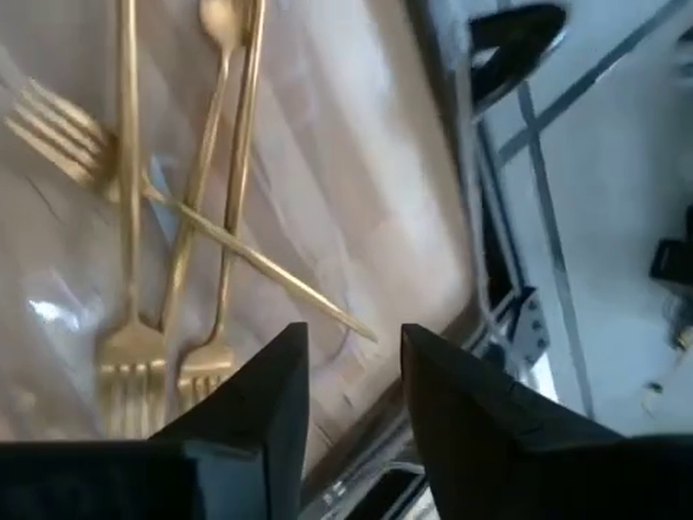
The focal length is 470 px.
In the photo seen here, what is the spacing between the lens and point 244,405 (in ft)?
0.214

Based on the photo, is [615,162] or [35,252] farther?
[615,162]

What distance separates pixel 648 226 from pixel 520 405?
313.4cm

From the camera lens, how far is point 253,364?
0.264 ft

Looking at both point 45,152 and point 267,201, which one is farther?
point 267,201

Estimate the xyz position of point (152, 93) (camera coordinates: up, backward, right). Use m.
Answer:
(0.066, -0.181, -0.077)

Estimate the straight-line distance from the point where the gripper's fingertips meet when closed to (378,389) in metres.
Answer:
0.197

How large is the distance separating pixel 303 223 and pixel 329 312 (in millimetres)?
54

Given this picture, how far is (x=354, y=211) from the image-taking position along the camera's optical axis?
25.8cm

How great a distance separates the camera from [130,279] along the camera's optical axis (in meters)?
0.189

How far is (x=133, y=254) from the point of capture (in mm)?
188

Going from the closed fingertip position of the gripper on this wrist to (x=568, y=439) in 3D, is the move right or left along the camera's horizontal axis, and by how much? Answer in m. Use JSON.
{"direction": "right", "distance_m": 0.023}

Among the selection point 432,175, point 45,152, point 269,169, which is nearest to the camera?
point 45,152

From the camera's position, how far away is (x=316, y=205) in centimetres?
24.1

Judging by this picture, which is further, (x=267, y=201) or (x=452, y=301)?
(x=452, y=301)

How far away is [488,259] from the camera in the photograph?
1.091 feet

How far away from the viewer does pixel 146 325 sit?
0.193 meters

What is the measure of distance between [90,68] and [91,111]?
0.051 feet

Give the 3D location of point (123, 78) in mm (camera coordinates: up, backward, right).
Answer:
(70, -175, -87)

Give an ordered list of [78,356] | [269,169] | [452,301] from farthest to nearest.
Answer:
1. [452,301]
2. [269,169]
3. [78,356]

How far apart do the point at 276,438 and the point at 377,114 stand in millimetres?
220

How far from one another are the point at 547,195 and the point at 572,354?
2.932 feet

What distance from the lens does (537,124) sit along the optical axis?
187.3 cm

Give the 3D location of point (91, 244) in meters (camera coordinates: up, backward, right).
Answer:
(0.006, -0.180, -0.102)

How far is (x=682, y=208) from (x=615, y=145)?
104.3 centimetres

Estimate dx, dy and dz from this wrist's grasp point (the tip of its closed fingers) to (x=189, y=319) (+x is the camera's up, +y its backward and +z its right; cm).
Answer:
(-0.8, -9.4, -7.3)

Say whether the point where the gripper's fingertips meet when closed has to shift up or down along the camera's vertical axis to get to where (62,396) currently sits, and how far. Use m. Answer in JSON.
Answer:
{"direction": "down", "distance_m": 0.038}
